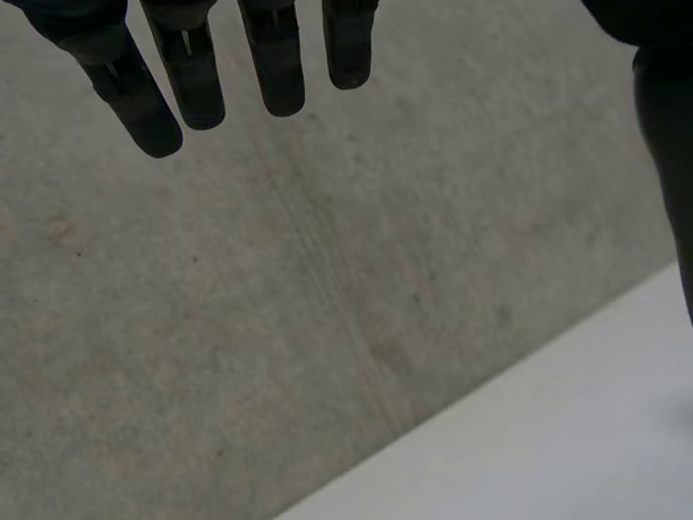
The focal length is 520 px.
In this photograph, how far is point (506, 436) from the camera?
0.539 meters

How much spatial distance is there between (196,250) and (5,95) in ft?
0.842

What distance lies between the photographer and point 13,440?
54.1cm

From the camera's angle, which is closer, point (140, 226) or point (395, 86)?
point (140, 226)

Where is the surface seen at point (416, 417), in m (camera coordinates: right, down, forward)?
(0.092, 0.208, 0.671)

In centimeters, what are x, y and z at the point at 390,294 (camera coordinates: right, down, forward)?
(5.8, 4.7, 68.3)

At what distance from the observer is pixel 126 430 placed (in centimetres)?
57.2

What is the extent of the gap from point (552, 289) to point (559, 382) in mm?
197

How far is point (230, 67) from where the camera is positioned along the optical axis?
0.659 metres

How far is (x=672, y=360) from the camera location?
1.704ft

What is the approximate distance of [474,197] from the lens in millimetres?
739

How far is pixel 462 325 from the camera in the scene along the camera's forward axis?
0.709m

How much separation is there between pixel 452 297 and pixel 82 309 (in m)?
0.456

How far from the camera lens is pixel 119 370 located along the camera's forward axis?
0.578m

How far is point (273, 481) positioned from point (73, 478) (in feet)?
0.711

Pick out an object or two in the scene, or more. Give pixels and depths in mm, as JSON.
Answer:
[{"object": "grey wall", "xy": [205, 360], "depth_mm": 605}]

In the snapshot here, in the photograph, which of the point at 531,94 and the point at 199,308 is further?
the point at 531,94
